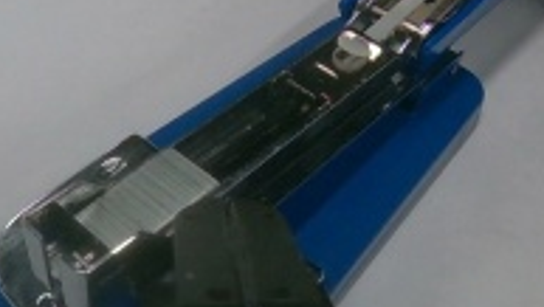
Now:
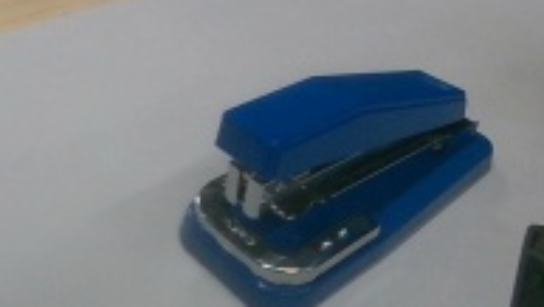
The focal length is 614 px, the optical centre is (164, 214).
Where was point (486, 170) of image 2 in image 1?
[473, 124]
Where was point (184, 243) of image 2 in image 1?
out of view
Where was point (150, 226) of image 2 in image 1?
out of view
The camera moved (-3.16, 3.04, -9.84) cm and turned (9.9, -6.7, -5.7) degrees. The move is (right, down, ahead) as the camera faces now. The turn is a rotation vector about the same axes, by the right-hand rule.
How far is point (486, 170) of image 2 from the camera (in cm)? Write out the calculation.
In image 1: (473, 124)
Lens distortion: small
With the camera's turn undone = (473, 124) rotated by (-9.9, 6.7, 5.7) degrees = (569, 265)
Disparity in y = 265 - 170 = 95 px
Pixels from centre = 265 - 214 = 51 px
Depth = (focal length × move down - pixels from centre × move ahead) / disparity = (614 × 3.04 - 51 × (-9.84)) / 95 = (1866.56 - (-501.84)) / 95 = 2368.4 / 95 = 24.9 cm
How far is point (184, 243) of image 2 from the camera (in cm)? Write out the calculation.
In image 1: out of view, so can't triangulate
Depth ≈ 21.8 cm
